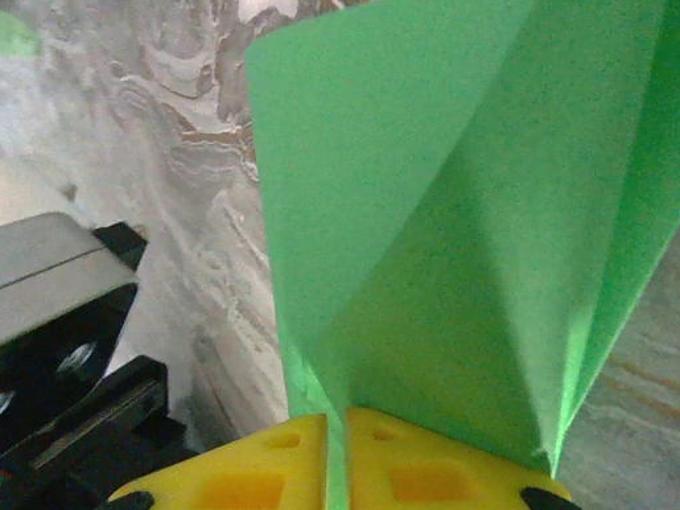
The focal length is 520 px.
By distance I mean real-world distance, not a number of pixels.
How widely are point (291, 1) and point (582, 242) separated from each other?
6.8cm

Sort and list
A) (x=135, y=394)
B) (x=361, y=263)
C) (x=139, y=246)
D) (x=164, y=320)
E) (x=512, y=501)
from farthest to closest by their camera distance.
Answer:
1. (x=164, y=320)
2. (x=135, y=394)
3. (x=139, y=246)
4. (x=361, y=263)
5. (x=512, y=501)

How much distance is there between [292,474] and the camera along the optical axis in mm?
69

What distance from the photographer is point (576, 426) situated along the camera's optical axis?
0.216ft

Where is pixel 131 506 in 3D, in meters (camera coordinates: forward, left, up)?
(0.062, 0.025, -0.030)

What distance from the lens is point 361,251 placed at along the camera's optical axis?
0.085 metres

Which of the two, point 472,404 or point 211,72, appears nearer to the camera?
point 472,404

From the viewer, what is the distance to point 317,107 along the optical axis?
8.6 centimetres

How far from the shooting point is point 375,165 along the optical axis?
0.079 meters

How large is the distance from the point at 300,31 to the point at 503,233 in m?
0.049

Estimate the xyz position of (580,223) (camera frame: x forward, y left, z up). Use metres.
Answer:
(0.061, -0.028, 0.004)

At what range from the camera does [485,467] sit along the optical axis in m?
0.070

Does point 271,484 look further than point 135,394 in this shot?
No

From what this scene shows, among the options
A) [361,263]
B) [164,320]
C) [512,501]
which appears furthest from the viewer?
[164,320]

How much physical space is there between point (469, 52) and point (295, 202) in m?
0.044

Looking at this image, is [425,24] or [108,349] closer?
[425,24]

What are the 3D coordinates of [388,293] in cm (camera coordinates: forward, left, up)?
(8.3, -0.8, -0.6)

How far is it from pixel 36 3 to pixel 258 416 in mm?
235

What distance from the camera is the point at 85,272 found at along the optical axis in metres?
0.093

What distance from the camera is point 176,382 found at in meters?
0.179

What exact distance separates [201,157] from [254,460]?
8.5 cm

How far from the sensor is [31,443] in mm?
130

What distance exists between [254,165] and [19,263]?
0.050 metres
